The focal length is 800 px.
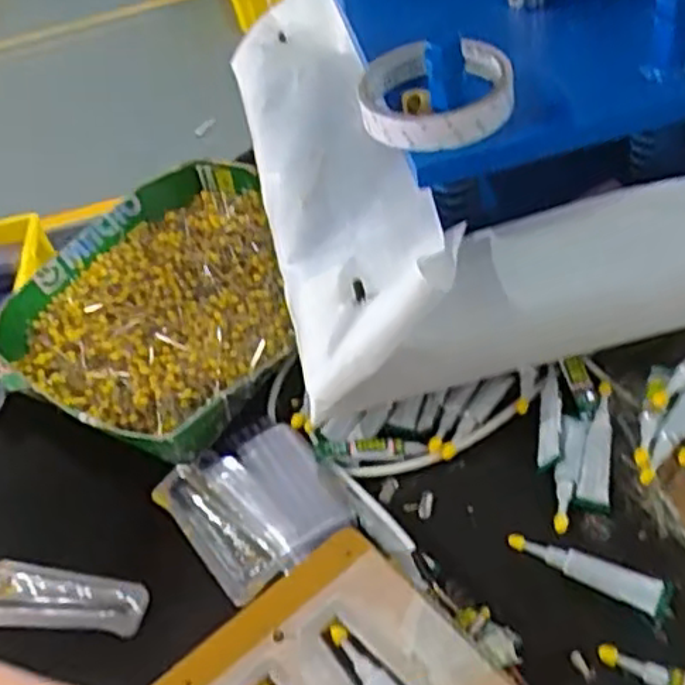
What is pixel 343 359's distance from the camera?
0.452 m

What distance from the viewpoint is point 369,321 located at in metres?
0.450

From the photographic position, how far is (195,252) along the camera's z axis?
627mm

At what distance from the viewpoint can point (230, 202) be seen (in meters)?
0.689

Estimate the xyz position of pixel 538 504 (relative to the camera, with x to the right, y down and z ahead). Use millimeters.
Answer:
(112, 92, 450)

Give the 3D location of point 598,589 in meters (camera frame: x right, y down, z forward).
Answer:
(0.133, 0.128, 0.410)

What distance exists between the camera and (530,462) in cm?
47.2

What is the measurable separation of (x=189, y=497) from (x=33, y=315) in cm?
21.0

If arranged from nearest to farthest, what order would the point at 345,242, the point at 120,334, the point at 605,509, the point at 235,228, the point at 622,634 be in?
1. the point at 622,634
2. the point at 605,509
3. the point at 345,242
4. the point at 120,334
5. the point at 235,228

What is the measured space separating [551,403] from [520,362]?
0.033 meters

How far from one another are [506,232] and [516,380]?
3.88 inches

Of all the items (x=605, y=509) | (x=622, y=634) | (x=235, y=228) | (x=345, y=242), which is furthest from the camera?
(x=235, y=228)

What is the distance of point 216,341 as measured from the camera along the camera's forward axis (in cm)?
54.9

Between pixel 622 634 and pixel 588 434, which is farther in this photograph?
pixel 588 434

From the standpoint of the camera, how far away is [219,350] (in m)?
0.542

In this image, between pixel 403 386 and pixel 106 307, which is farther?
pixel 106 307

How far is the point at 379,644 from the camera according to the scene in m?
0.378

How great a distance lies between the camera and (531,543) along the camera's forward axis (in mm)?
430

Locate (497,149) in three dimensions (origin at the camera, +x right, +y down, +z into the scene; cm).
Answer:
(8.8, -11.0, 45.0)

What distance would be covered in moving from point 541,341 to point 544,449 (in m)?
0.066

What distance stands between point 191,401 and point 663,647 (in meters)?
0.308

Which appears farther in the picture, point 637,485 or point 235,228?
point 235,228

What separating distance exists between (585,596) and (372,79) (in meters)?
0.318
